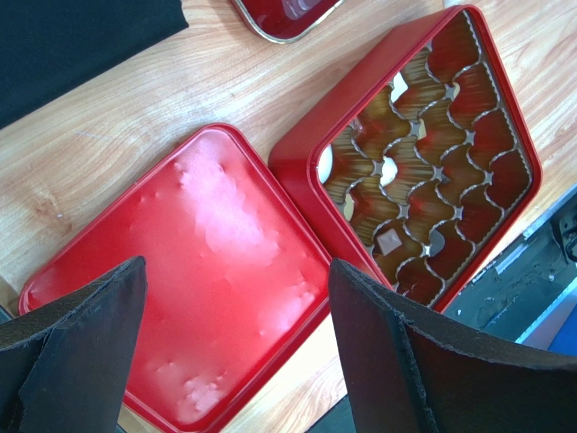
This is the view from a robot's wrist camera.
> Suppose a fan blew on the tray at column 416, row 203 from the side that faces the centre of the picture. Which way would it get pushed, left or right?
right
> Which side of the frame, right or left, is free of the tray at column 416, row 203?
left
